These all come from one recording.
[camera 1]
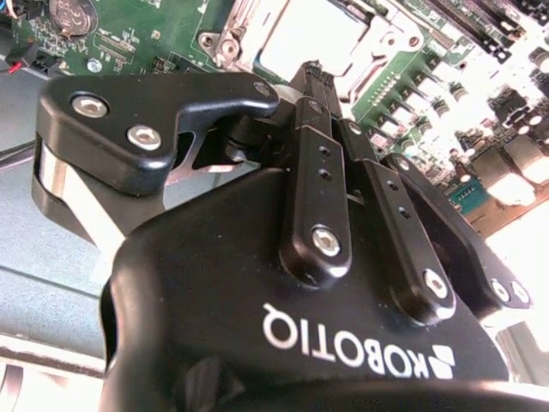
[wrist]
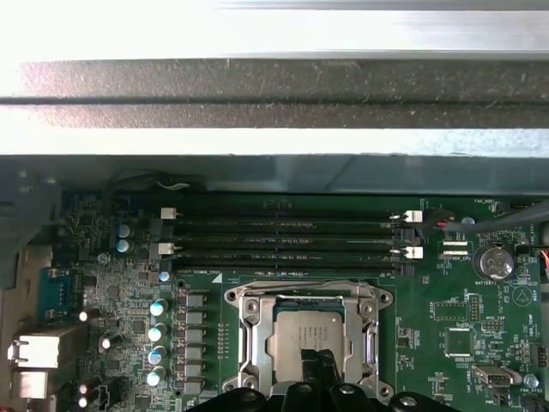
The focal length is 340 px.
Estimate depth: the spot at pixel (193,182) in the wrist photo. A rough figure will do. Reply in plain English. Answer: Roughly 198 millimeters.
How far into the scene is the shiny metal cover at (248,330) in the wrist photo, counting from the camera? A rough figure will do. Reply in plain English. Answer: The shiny metal cover at (248,330) in the wrist photo sits about 203 millimeters away.
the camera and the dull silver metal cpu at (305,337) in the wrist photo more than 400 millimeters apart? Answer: No.
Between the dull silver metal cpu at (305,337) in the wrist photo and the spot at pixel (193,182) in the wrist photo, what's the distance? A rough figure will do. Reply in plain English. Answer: Looks like 111 millimeters.
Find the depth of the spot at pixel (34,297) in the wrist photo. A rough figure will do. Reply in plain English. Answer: The spot at pixel (34,297) in the wrist photo sits about 198 millimeters away.
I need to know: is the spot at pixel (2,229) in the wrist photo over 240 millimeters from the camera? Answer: No.
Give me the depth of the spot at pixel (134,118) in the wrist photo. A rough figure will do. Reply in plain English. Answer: That's 66 millimeters.
